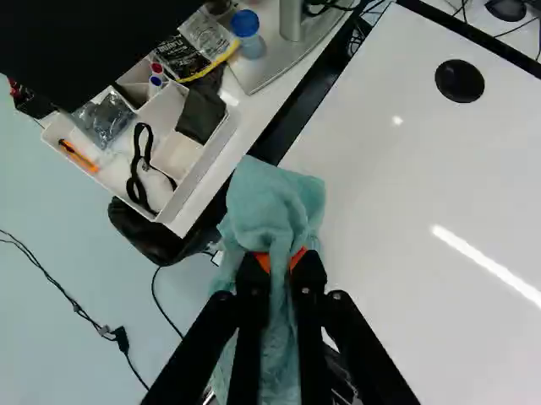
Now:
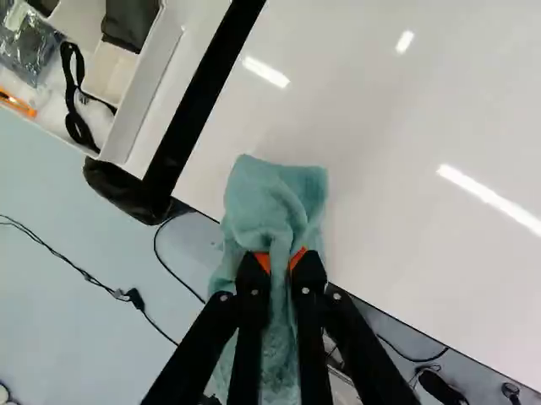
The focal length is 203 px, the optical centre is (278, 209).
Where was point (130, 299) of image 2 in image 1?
[116, 339]
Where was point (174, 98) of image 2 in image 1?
[221, 176]
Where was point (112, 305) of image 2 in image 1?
[95, 342]
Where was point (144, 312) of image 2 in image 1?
[127, 355]
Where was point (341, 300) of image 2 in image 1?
on the gripper
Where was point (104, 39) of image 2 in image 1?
[176, 129]
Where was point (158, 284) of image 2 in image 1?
[148, 325]
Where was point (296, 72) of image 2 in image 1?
[324, 177]
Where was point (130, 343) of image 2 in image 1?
[104, 389]
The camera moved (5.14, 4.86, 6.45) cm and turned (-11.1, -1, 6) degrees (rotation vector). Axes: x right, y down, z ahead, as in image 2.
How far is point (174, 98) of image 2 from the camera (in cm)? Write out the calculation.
Match in image 1: (221, 176)
Lens distortion: small
Without the rotation = (221, 176) rotated by (11.1, 1, -6) degrees = (217, 141)
Shift in x = 217 - 174 = 43 px
Pixels from centre = 217 - 278 = -61 px
Depth = (focal length * move right - pixels from centre * move ahead) / shift = (203 * 5.14 - (-61) * 6.45) / 43 = (1043.42 - (-393.45)) / 43 = 1436.87 / 43 = 33.4 cm
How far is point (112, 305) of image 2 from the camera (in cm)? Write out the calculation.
Match in image 1: (95, 342)
Lens distortion: too large to triangulate
Depth: about 117.7 cm
